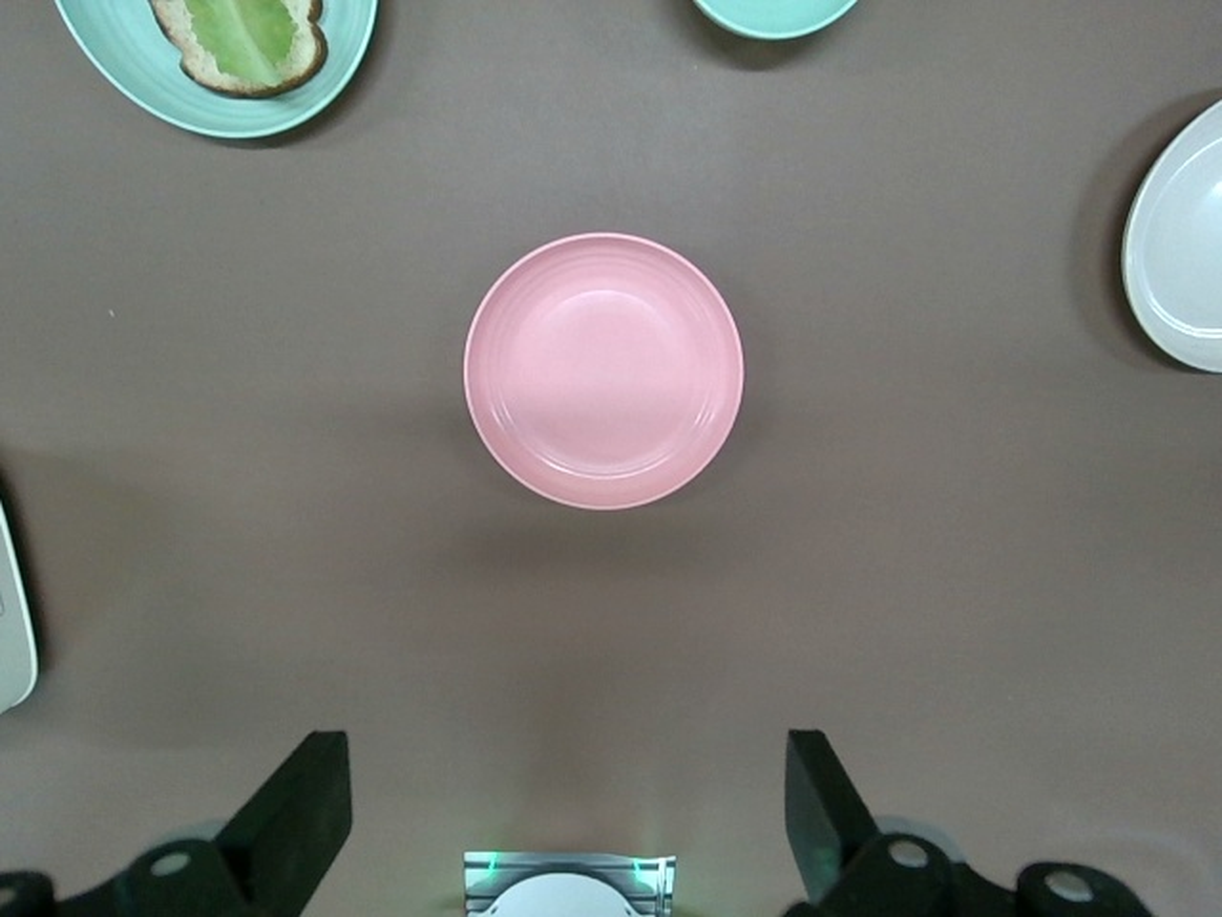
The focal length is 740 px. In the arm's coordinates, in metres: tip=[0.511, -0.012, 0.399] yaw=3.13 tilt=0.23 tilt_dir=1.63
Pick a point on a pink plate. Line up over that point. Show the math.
Pink plate: at (604, 352)
Going straight down, the gripper lands at: (593, 378)
Offset right in the image ≈ 0.009 m
Offset up in the image ≈ 0.019 m
Image right, in the arm's axes = (cos(yaw), sin(yaw)) = (cos(3.13), sin(3.13)) = (-1.000, 0.012)
Image up, in the arm's axes = (-sin(yaw), cos(yaw)) = (-0.012, -1.000)
Move = offset right × image right + offset up × image up = 0.009 × (-1.000, 0.012) + 0.019 × (-0.012, -1.000) = (-0.009, -0.019) m
New position = tip + move = (0.511, -0.012) + (-0.009, -0.019) = (0.502, -0.031) m
Length of the move = √((-0.009)² + (-0.019)²) = 0.021 m
Lined up before moving (within 0.02 m)? 0.021 ≥ 0.02, so no
